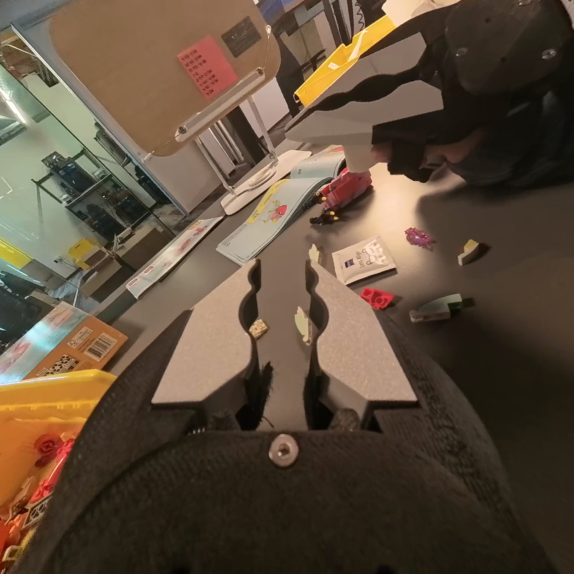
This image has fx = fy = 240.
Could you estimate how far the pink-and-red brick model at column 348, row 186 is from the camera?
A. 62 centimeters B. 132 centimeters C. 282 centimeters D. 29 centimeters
D. 29 centimeters
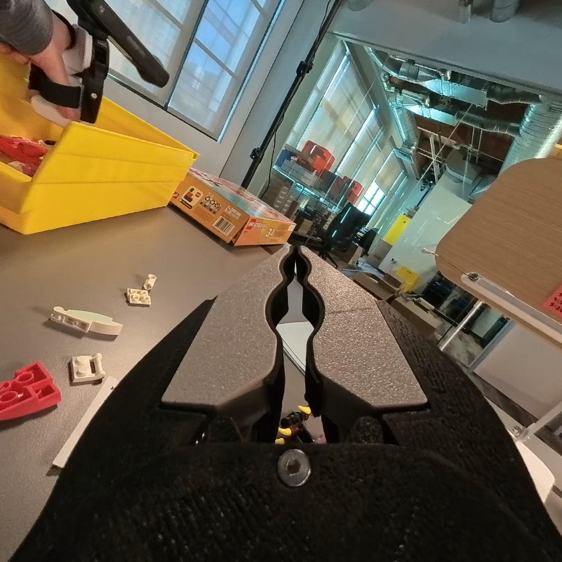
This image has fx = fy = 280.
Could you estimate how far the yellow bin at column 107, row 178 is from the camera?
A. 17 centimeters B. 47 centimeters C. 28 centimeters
C. 28 centimeters
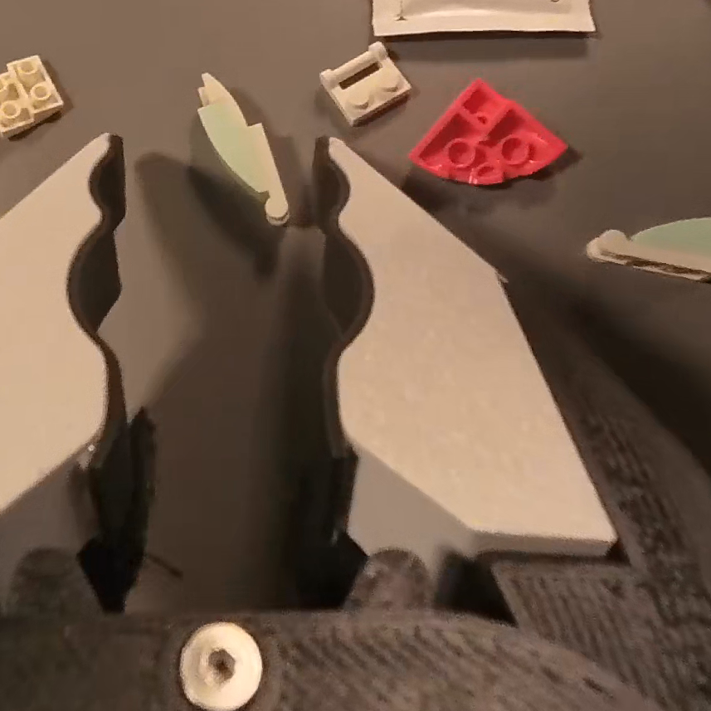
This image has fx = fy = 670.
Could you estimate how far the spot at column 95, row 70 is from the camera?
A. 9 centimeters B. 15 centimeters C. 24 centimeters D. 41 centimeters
B. 15 centimeters
